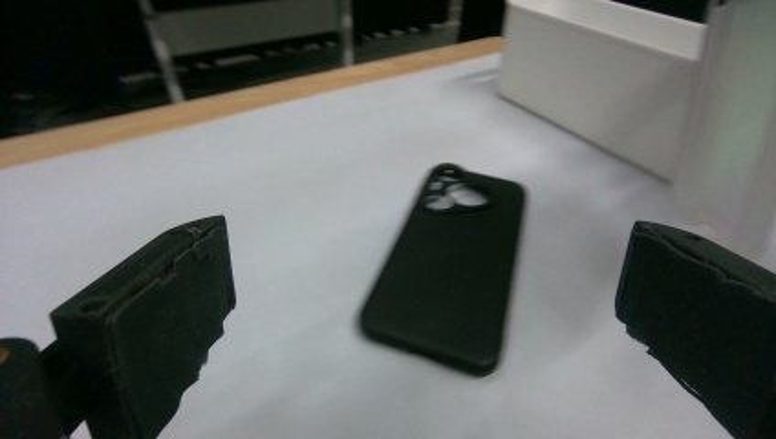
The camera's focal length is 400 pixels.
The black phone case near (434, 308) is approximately 7.2 cm in width.
